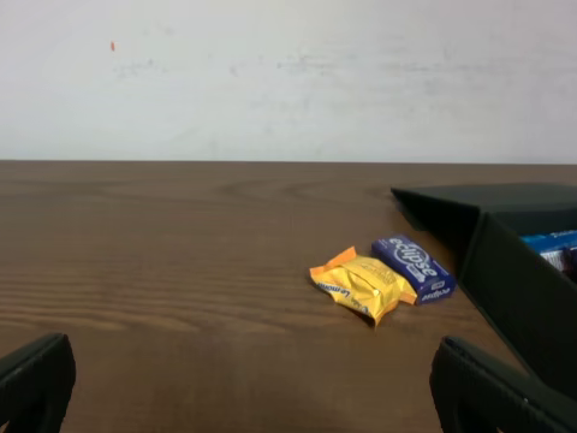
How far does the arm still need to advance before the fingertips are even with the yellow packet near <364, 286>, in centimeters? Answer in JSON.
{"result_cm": 19.8}
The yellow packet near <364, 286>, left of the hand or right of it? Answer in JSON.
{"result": "right"}
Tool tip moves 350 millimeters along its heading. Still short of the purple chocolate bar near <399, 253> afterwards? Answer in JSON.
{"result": false}
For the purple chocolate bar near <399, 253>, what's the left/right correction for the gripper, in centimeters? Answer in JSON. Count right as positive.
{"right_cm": 14.2}
